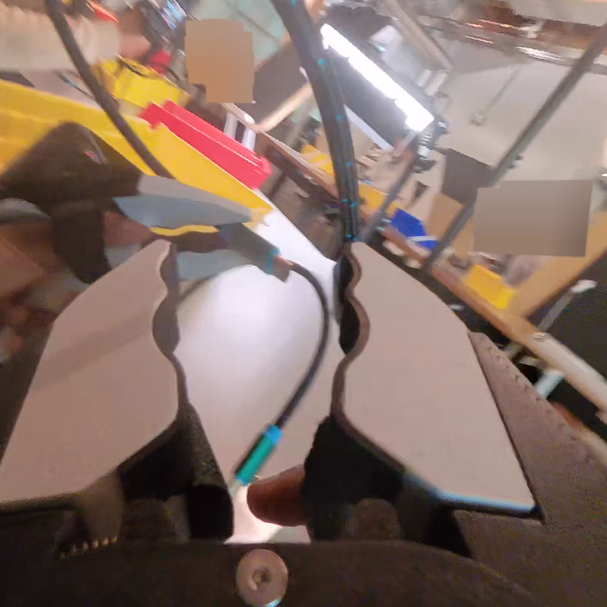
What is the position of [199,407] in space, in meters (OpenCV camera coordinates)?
(-0.084, 0.079, 0.342)

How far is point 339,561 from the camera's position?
5.5 centimetres

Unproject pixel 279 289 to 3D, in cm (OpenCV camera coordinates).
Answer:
(-4.1, -2.5, 65.3)

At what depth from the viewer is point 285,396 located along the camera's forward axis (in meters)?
0.429

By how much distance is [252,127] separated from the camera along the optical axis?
3.818 ft

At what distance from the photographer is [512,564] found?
60mm

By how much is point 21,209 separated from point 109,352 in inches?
6.66

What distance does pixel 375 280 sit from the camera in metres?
0.110

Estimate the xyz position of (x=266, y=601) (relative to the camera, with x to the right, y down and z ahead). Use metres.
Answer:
(-0.005, 0.034, 0.054)

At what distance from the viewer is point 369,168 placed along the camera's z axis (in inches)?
130.09

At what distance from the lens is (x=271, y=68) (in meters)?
1.403

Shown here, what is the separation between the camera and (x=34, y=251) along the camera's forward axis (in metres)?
0.191

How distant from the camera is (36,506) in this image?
5.9cm
